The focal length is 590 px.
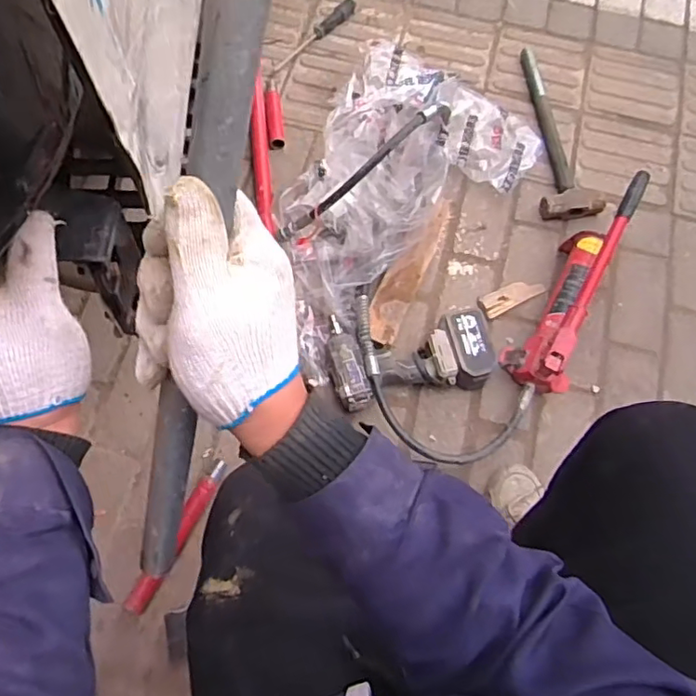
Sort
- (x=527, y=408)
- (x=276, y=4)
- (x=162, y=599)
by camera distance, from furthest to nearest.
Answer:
(x=276, y=4) > (x=527, y=408) > (x=162, y=599)

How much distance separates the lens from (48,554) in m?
0.352

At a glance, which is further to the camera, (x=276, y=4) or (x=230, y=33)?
(x=276, y=4)

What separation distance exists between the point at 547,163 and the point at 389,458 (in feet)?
3.140

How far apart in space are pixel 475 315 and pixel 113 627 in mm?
732

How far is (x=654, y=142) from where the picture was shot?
118.9 cm

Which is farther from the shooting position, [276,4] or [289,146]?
[276,4]

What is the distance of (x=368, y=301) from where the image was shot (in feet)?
3.283

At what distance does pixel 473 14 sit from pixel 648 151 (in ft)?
1.579

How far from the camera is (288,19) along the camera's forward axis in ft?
4.171

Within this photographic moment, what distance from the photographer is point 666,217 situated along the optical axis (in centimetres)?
110.6

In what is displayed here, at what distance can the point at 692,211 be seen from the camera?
112.4 cm

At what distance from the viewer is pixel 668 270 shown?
3.492 ft

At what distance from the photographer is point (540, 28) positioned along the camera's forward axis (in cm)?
128.9

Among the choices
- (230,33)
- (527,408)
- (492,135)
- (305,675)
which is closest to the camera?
(230,33)

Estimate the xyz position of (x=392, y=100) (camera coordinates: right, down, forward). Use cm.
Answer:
(7.9, -44.3, 106.1)

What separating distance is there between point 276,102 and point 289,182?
218 mm

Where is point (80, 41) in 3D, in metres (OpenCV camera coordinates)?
(-0.135, -0.155, 0.300)

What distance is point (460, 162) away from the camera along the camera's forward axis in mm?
1120

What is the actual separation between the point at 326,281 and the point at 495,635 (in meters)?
0.710

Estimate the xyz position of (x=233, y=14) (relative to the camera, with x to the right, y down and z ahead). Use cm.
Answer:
(-4.8, -14.1, 25.0)

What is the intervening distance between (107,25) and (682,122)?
4.032ft

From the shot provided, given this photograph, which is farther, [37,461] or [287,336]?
[37,461]
